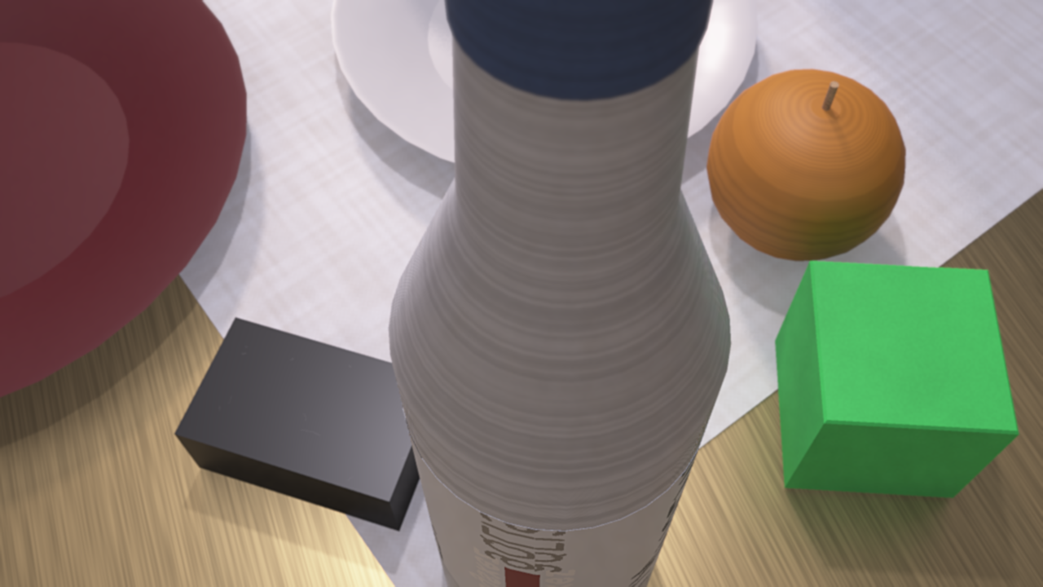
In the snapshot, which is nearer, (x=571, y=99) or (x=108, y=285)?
(x=571, y=99)

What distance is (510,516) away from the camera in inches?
7.32

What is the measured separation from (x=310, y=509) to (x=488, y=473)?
15.5cm

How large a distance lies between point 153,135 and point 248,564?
6.27 inches

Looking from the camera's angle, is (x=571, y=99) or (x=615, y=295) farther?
(x=615, y=295)

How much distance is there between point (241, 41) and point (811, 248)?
229mm

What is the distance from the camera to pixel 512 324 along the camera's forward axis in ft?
0.487

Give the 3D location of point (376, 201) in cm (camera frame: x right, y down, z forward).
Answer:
(-5.1, -3.2, 36.6)

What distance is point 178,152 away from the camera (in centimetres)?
36.3

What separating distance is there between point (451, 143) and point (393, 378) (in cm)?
9.5

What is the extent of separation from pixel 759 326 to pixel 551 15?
254 millimetres

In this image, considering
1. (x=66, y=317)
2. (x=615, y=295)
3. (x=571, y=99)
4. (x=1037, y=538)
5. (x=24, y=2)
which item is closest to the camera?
(x=571, y=99)

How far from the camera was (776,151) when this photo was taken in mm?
312

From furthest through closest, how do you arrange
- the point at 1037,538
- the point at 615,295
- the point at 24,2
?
the point at 24,2
the point at 1037,538
the point at 615,295

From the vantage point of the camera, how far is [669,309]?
15.3 centimetres

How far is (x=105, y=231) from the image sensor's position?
353 millimetres

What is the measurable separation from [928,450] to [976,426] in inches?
0.64

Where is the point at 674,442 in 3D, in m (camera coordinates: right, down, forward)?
(0.025, 0.024, 0.171)

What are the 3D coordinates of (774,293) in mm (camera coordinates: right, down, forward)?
(84, 0, 347)

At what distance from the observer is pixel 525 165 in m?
0.123

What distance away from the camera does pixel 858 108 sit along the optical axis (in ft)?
1.031

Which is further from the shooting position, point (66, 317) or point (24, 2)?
point (24, 2)

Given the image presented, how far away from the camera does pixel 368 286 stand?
34.9 cm
